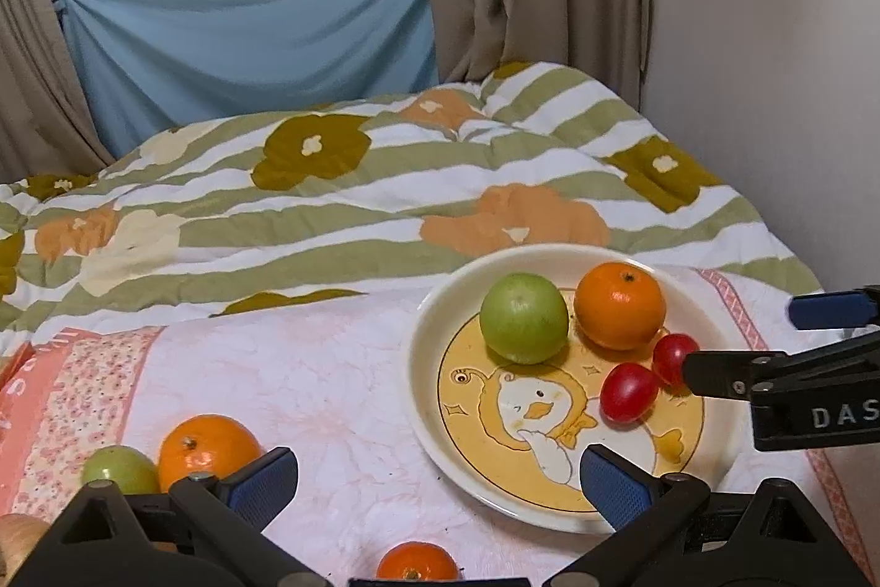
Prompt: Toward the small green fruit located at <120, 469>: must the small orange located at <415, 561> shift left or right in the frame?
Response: left

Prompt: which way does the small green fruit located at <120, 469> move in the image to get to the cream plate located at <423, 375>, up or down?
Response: up

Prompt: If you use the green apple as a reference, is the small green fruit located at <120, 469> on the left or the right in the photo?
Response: left

